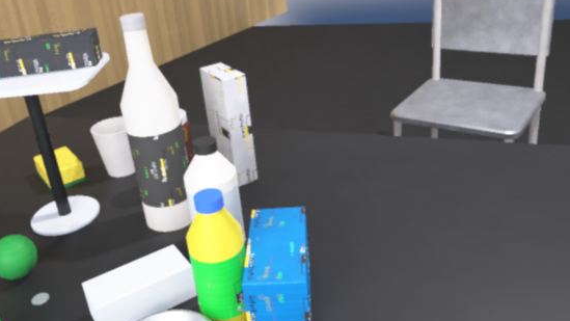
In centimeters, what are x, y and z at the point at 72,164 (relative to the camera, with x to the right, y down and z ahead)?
(-36.4, 0.8, 91.9)

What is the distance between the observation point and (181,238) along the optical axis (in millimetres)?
762

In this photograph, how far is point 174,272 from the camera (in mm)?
624

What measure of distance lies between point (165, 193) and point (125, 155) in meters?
0.209

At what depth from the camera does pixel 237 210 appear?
0.709 metres

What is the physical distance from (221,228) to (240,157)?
1.017 ft

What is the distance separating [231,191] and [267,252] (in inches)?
4.90

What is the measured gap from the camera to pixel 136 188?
0.899 m

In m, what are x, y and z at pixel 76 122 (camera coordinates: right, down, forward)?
(-0.465, -0.085, 1.194)

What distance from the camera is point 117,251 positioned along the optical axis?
0.745m

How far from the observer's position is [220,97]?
818 millimetres

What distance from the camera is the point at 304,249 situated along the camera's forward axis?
59.1 centimetres

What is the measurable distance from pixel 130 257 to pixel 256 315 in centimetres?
24.5

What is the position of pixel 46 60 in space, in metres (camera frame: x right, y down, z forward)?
(-0.322, -0.134, 0.716)

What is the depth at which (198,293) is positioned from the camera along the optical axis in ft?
1.949

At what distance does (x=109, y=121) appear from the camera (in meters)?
0.955
